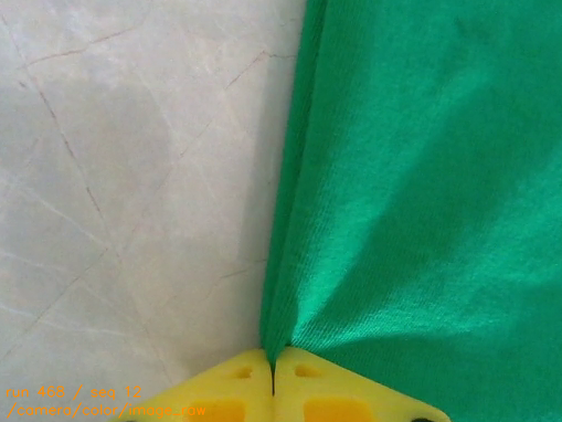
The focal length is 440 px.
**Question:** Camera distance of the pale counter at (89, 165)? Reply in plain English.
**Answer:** The pale counter at (89, 165) appears at a camera distance of 7.6 centimetres.

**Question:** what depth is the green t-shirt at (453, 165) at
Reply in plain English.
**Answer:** The z-distance from the camera to the green t-shirt at (453, 165) is 10.3 centimetres.

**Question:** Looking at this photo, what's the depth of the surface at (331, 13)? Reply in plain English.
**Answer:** Looking through the camera, the surface at (331, 13) is about 8.8 centimetres away.

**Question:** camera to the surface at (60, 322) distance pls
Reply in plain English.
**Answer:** The surface at (60, 322) is at a depth of 7.7 centimetres.

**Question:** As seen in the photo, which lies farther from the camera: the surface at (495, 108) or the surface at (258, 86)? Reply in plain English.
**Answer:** Of the pair the surface at (495, 108) and the surface at (258, 86), the one farther out is the surface at (495, 108).

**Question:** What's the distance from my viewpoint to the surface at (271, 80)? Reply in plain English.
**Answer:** The camera sees the surface at (271, 80) at a depth of 8.7 centimetres.

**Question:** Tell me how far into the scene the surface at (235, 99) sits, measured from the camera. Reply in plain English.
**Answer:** Along the camera's viewing axis, the surface at (235, 99) is 8.4 centimetres out.

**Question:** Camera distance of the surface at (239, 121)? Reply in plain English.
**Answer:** The surface at (239, 121) lies at roughly 8.5 centimetres from the camera.

